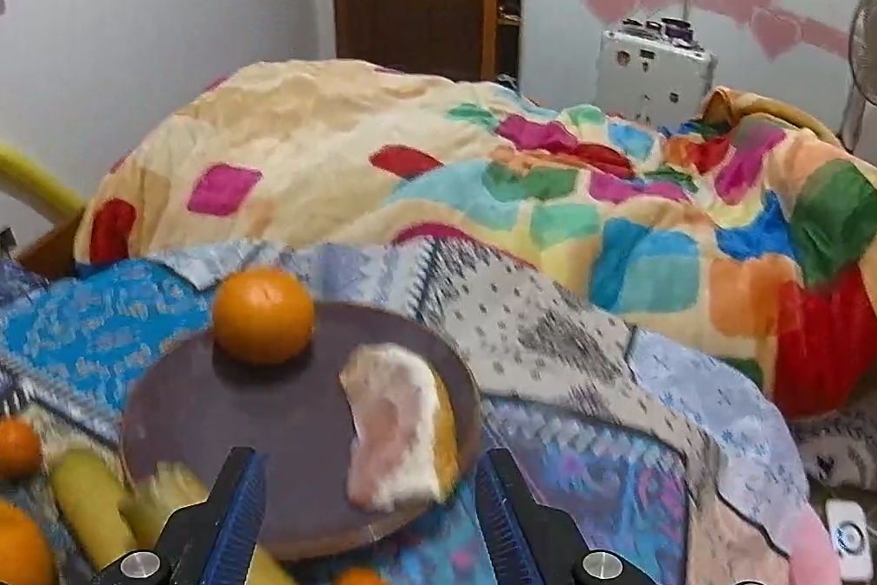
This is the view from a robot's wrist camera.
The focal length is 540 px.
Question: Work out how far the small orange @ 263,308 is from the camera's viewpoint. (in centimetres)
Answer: 30.8 cm

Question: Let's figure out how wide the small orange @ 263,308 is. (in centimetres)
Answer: 6.1 cm

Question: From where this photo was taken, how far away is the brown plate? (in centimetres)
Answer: 30.4 cm

